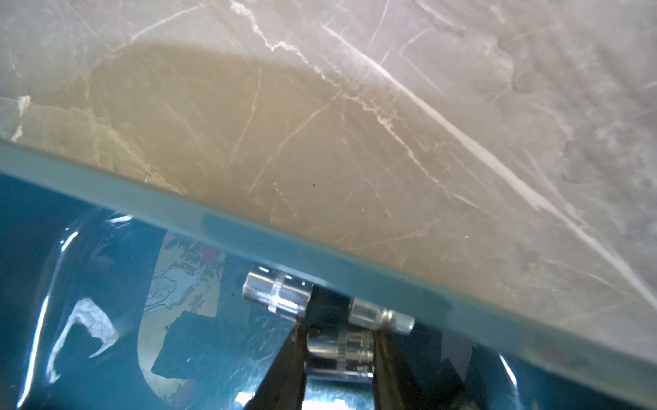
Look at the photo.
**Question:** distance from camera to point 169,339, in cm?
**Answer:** 10.6

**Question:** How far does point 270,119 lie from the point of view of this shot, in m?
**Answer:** 0.109

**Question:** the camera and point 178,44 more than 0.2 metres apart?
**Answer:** no

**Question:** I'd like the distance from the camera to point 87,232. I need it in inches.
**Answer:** 4.3

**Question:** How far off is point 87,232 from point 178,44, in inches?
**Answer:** 3.8

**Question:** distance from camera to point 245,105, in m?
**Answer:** 0.111

